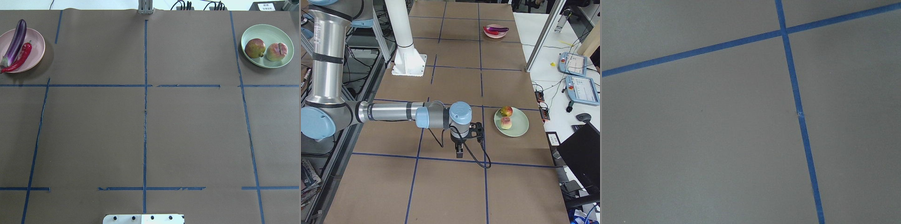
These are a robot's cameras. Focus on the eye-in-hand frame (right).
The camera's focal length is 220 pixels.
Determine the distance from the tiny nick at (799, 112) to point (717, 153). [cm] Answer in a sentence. The straight-line distance between the tiny nick at (799, 112) and point (717, 153) is 15.4 centimetres.
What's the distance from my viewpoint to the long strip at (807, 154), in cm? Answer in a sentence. Seen from the camera, the long strip at (807, 154) lies at a depth of 36.0 centimetres.
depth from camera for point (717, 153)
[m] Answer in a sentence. Point (717, 153) lies at roughly 0.370 metres from the camera.
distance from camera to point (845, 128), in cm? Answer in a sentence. The range from the camera to point (845, 128) is 35.3 centimetres.
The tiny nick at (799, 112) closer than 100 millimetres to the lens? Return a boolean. false
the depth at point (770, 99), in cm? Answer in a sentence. The depth of point (770, 99) is 35.7 centimetres.
